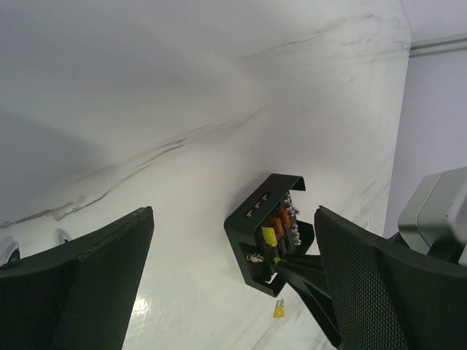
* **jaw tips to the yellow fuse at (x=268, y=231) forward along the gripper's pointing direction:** 39 mm.
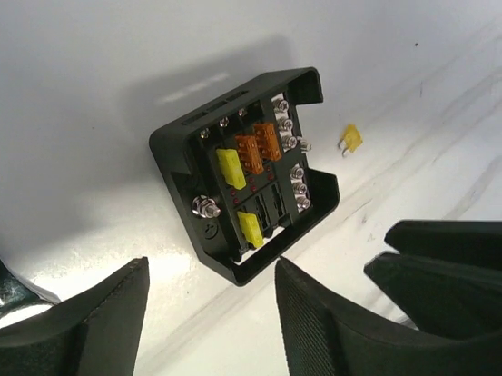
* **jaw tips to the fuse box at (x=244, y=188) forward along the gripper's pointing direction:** 43 mm.
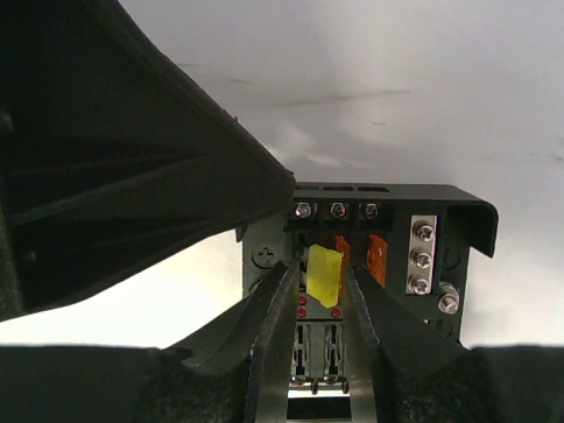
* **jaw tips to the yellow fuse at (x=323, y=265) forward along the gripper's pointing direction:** 6 mm.
